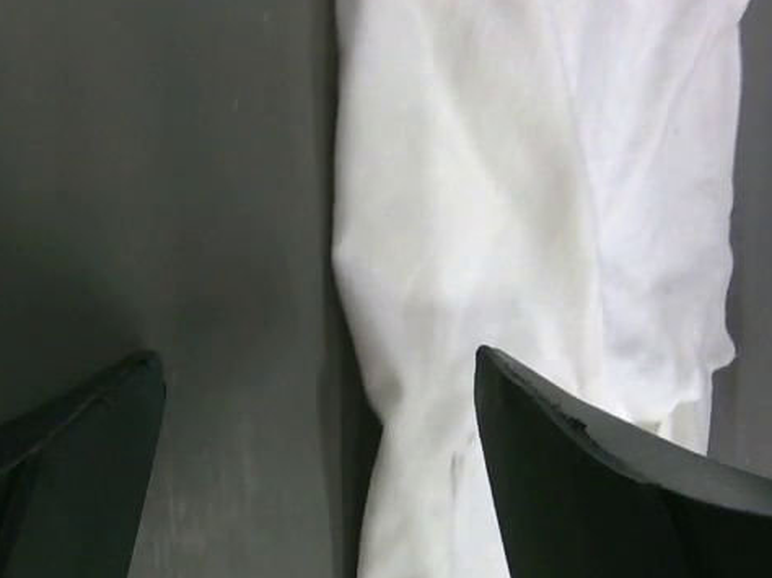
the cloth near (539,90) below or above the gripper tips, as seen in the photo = above
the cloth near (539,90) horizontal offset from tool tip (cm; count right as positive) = 7
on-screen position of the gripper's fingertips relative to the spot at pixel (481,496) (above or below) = above
